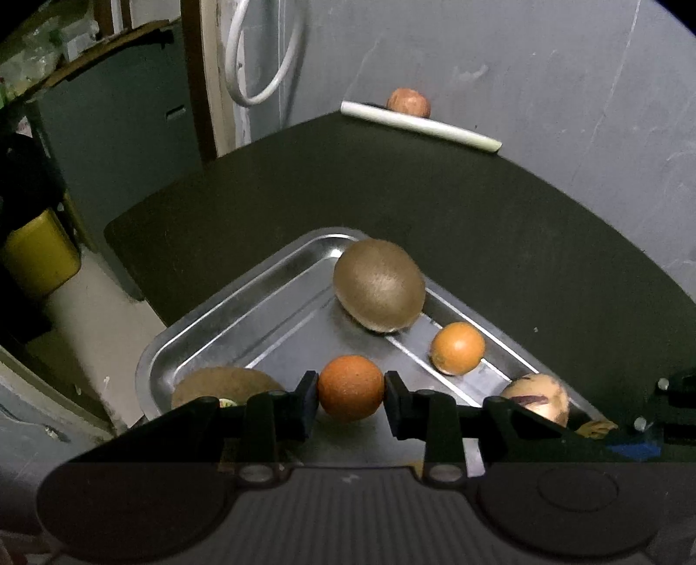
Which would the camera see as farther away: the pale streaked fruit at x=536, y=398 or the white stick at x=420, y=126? The white stick
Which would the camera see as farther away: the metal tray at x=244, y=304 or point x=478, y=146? Point x=478, y=146
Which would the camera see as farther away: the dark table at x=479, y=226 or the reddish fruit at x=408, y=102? The reddish fruit
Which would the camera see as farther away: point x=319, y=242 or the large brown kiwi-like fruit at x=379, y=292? Point x=319, y=242
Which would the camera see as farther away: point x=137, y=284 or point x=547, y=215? Point x=547, y=215
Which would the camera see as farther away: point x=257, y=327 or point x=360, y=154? Point x=360, y=154
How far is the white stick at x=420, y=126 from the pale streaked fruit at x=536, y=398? 40.1 centimeters
